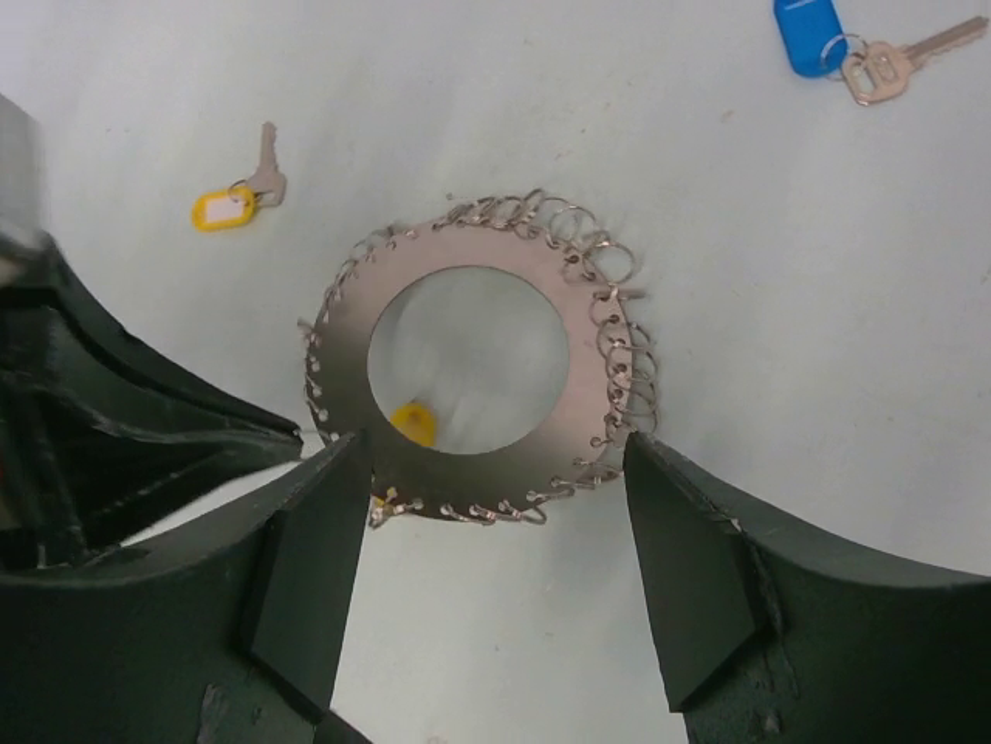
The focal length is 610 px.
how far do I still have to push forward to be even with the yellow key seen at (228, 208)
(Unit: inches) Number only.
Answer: 8.2
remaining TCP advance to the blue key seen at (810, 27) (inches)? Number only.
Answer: 7.8
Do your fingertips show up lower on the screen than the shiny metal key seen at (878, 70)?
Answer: yes
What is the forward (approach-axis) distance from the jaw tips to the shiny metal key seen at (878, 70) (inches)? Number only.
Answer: 6.8
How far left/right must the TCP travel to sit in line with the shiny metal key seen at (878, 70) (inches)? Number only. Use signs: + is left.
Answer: -6.2
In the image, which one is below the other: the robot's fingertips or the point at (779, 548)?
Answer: the point at (779, 548)
